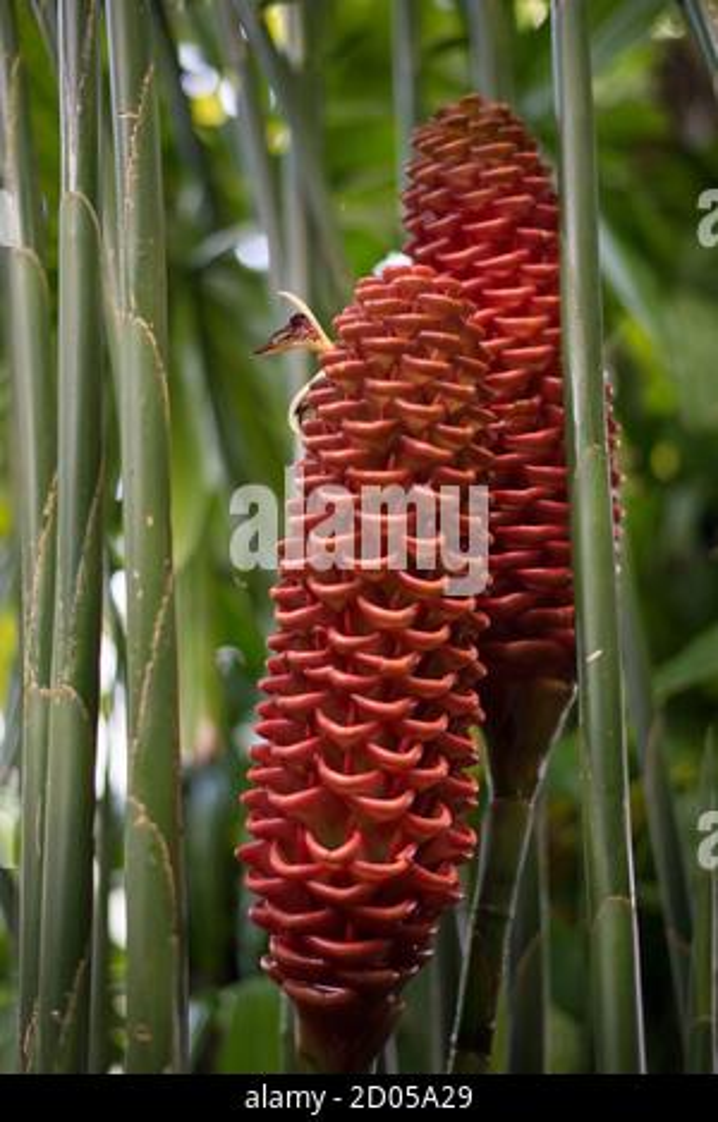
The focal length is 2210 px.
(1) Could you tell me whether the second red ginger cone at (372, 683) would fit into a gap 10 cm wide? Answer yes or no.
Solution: Yes.
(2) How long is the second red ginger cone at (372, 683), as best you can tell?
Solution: Approx. 24.5 cm.
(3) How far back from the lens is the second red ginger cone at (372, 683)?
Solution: Approx. 66.6 cm.
